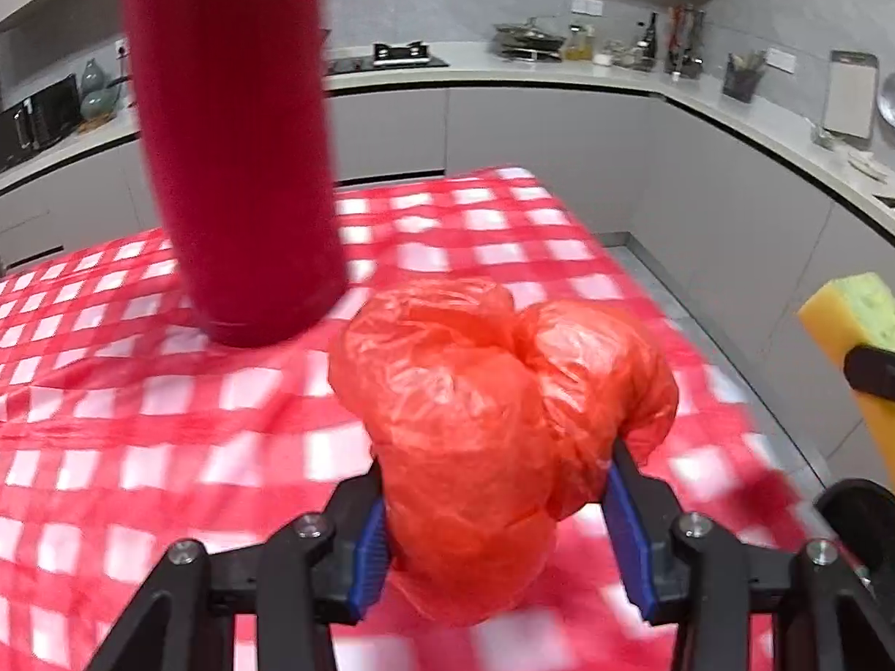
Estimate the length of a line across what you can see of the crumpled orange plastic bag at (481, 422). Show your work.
Real size ≈ 7.3 cm
Edges: (359, 311), (577, 510)
Size in pixels = √((577 - 359)² + (510 - 311)²) = 295 px
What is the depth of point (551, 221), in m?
0.42
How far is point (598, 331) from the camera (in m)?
0.12
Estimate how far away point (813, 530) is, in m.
0.19
